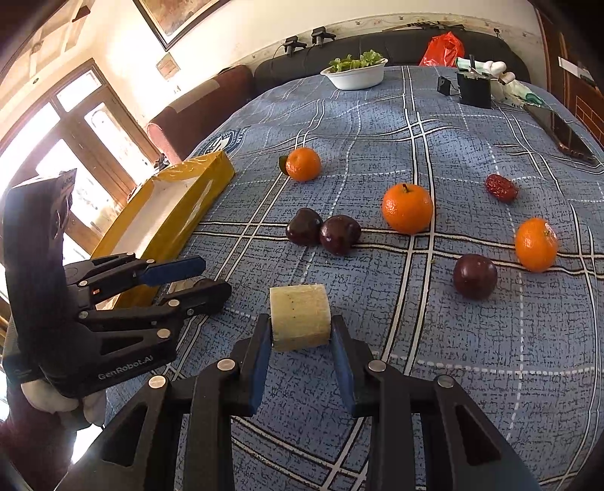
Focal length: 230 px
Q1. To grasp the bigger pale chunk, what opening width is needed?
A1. 3.0 cm

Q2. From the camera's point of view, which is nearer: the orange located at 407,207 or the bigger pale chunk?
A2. the bigger pale chunk

